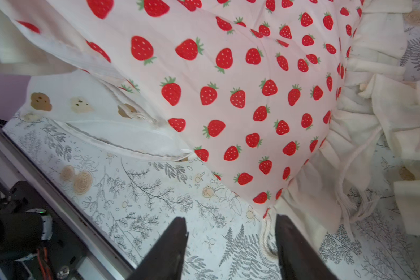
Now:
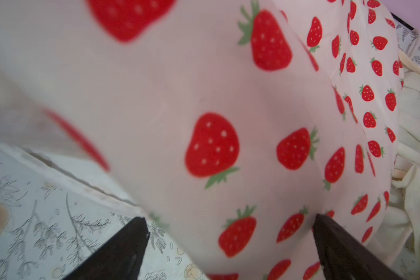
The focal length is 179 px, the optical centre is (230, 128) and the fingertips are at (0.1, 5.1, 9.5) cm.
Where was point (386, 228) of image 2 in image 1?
[360, 133]
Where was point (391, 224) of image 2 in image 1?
[363, 129]
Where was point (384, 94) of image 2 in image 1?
[321, 17]
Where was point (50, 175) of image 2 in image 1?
[108, 148]
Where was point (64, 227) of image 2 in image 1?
[123, 178]
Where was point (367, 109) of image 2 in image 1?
[306, 32]
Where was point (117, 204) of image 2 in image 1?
[151, 157]
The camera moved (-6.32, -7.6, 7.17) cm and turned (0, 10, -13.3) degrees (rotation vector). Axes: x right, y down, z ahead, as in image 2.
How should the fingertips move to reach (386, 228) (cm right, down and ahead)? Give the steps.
Same point in image 1: (360, 133)
Lens distortion: small
Corrected for the turn = (360, 133) rotated by (0, -10, 13.3) degrees = (313, 156)
Parallax in x = 313 - 386 = -73 px
Pixels from centre = 313 - 230 = 83 px
Depth = (focal length × move right - pixels from centre × move ahead) / parallax = (179 × (-6.32) - 83 × 7.17) / (-73) = (-1131.28 - 595.11) / (-73) = -1726.39 / (-73) = 23.6 cm
Right of the camera ≈ 20.7 cm
Down from the camera ≈ 12.4 cm
From the fingertips = (right, down, depth) - fingertips = (20.7, 12.4, 23.6) - (0.1, 5.1, 9.5) = (20.6, 7.3, 14.1) cm
If I closed now, would that point be between the fingertips? no
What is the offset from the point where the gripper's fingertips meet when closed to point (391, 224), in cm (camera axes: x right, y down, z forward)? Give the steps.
Same point in image 1: (363, 129)
Lens distortion: small
Corrected for the turn = (363, 129) rotated by (0, -10, 13.3) degrees = (317, 153)
Parallax in x = 317 - 391 = -74 px
Pixels from centre = 317 - 230 = 87 px
Depth = (focal length × move right - pixels from centre × move ahead) / parallax = (179 × (-6.32) - 87 × 7.17) / (-74) = (-1131.28 - 623.79) / (-74) = -1755.07 / (-74) = 23.7 cm
Right of the camera ≈ 21.5 cm
Down from the camera ≈ 12.0 cm
From the fingertips = (right, down, depth) - fingertips = (21.5, 12.0, 23.7) - (0.1, 5.1, 9.5) = (21.4, 6.9, 14.2) cm
If I closed now, would that point be between the fingertips? no
